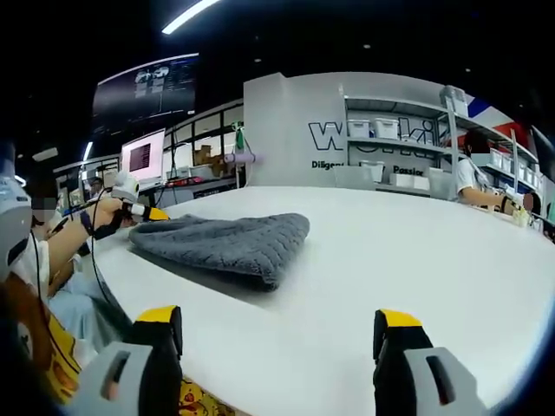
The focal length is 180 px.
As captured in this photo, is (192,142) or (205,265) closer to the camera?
(205,265)

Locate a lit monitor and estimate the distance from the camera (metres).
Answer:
(141,156), 0.623 metres

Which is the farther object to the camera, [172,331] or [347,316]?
[347,316]

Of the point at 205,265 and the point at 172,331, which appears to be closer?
the point at 172,331

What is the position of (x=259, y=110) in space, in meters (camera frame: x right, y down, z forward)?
(-0.310, -1.788, 2.539)

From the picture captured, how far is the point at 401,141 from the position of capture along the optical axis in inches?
60.02

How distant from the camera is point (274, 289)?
0.635 feet

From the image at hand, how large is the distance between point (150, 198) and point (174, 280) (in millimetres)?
743

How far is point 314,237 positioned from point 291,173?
243.3cm

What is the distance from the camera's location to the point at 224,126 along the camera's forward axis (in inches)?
129.14

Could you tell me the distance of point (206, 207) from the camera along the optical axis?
2.006ft

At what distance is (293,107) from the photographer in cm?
236.2

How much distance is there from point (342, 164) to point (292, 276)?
243.9 centimetres

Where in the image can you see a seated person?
[477, 178]

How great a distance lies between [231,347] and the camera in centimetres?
12.2

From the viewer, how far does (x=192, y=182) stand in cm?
224.0

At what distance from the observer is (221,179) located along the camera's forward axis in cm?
251.0

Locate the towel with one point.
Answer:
[230, 238]

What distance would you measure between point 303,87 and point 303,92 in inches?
3.29

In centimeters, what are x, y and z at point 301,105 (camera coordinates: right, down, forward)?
(33.3, -173.7, 231.6)
